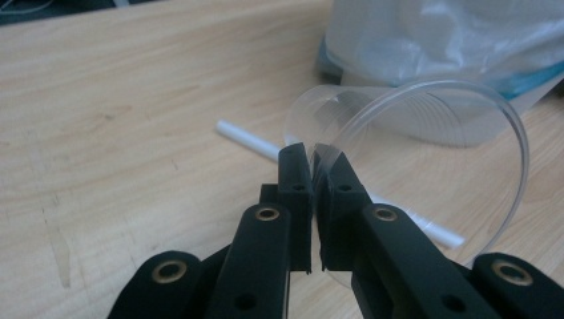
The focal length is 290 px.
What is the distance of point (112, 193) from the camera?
22.6 cm

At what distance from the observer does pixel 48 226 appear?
0.676ft

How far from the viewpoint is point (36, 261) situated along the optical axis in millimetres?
192

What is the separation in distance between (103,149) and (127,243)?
94mm

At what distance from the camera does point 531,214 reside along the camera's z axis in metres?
0.255

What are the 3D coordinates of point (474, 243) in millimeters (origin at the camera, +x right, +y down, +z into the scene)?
(155, 68, 231)

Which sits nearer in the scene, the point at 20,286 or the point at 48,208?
the point at 20,286

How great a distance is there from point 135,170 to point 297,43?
0.258m

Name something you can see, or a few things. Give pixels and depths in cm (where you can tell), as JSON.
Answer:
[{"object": "plastic liner", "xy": [440, 32], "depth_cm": 19.7}, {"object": "white straw", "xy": [249, 141], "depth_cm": 26.3}, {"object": "clear plastic cup", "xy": [427, 133]}]

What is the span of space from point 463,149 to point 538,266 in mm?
118

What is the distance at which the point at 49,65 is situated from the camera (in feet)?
1.005

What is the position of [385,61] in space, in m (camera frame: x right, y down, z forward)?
(0.081, -0.077, 0.227)

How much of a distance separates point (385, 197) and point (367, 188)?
0.64 inches

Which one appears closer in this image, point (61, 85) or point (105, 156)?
point (105, 156)

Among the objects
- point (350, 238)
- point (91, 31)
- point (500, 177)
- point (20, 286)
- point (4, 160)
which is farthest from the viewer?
point (91, 31)

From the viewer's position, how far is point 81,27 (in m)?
0.355

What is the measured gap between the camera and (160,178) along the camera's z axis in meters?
0.239

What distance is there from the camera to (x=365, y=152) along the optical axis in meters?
0.279
